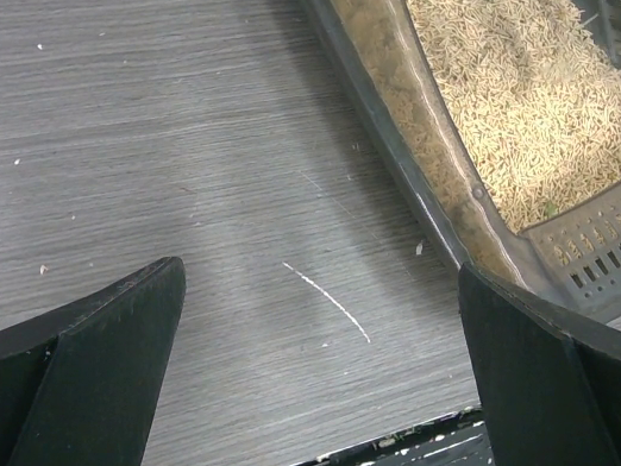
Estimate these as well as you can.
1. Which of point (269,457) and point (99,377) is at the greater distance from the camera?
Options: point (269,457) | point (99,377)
point (269,457)
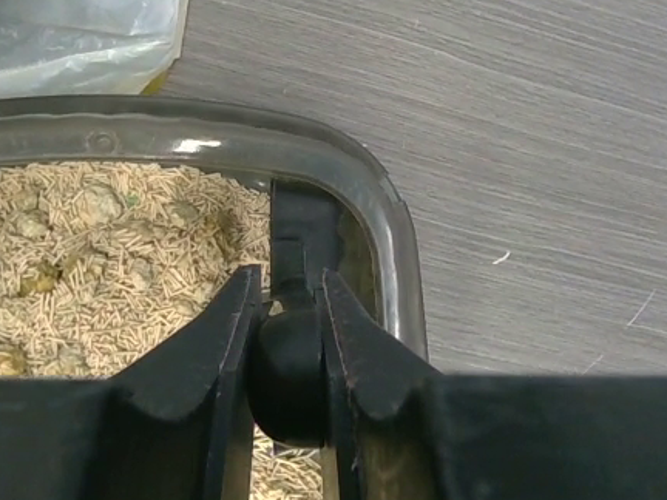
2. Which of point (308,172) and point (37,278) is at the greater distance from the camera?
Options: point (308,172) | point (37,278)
point (37,278)
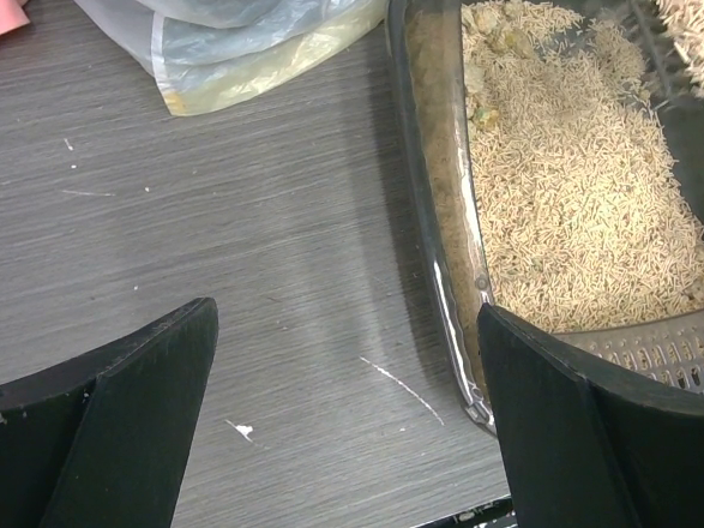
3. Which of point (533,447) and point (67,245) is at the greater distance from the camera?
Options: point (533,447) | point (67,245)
point (67,245)
